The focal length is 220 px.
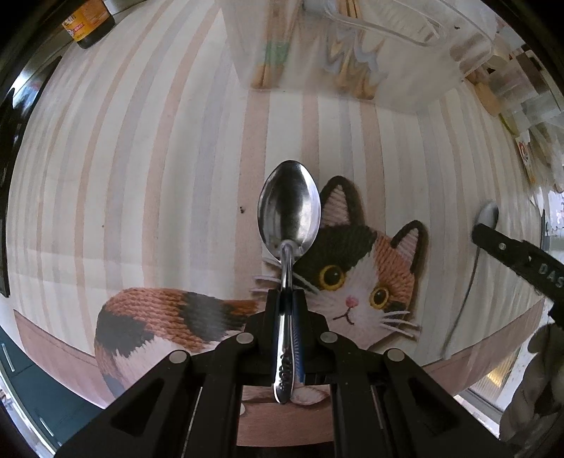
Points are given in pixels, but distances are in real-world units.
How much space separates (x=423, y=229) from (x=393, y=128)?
0.081 metres

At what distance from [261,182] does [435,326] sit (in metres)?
0.182

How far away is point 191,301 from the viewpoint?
12.4 centimetres

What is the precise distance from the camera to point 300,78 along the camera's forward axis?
113 millimetres

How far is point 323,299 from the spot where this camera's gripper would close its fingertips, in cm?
2.7

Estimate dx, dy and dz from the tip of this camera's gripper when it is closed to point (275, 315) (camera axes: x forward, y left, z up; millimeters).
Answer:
(-41, 2, 2)

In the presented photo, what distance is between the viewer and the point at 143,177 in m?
0.120

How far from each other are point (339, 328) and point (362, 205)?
83mm

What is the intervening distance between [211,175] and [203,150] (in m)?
0.018

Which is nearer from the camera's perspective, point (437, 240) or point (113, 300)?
point (113, 300)

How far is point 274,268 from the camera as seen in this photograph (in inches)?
5.06

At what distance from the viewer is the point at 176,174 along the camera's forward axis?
12.2 centimetres

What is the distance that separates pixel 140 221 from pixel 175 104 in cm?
8.8

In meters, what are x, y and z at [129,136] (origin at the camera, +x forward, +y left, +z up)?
(0.117, 0.113, 0.077)

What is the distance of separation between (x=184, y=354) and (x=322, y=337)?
5.1 cm

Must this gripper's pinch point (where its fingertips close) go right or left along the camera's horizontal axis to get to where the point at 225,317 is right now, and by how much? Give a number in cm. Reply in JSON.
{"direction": "left", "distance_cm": 3.5}

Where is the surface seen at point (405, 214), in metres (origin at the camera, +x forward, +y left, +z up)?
(0.136, -0.088, 0.018)

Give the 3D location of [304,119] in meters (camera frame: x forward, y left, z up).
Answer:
(0.129, -0.015, 0.080)

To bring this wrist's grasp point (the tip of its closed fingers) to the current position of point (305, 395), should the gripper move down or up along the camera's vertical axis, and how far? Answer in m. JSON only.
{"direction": "down", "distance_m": 0.082}

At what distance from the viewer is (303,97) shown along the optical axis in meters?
0.128

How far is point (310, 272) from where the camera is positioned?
13.0 centimetres

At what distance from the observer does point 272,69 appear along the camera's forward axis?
0.103 meters

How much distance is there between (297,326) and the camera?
0.274ft
